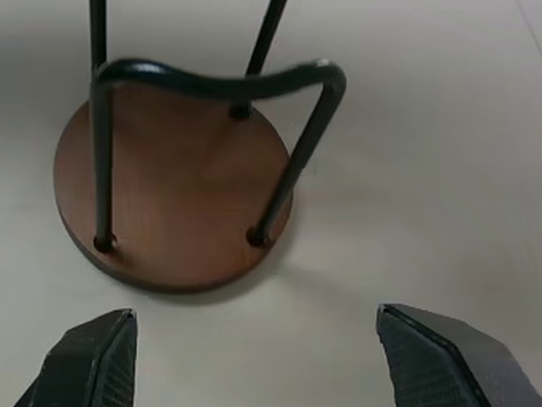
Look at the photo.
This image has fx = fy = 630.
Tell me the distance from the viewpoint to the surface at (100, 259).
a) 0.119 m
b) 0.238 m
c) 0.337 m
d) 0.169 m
b
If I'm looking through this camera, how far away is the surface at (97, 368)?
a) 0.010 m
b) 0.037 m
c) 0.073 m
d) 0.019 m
c
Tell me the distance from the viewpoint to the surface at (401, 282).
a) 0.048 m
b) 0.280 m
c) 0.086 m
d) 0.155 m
b
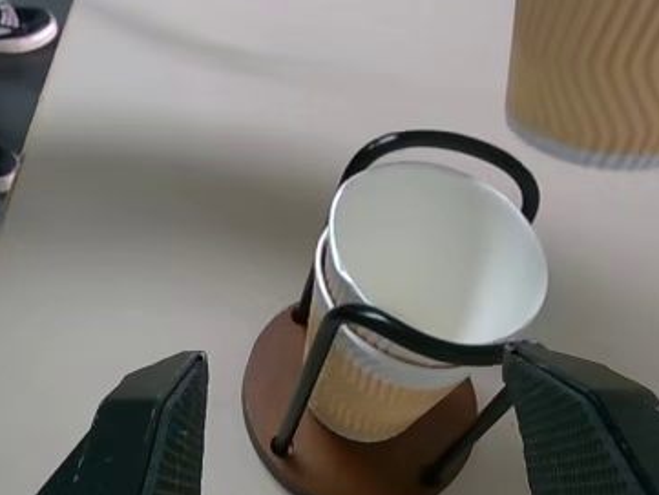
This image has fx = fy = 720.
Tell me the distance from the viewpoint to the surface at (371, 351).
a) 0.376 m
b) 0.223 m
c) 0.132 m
b
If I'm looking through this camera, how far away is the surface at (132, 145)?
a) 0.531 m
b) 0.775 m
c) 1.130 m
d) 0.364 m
d
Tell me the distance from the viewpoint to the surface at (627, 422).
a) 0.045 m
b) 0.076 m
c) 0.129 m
b
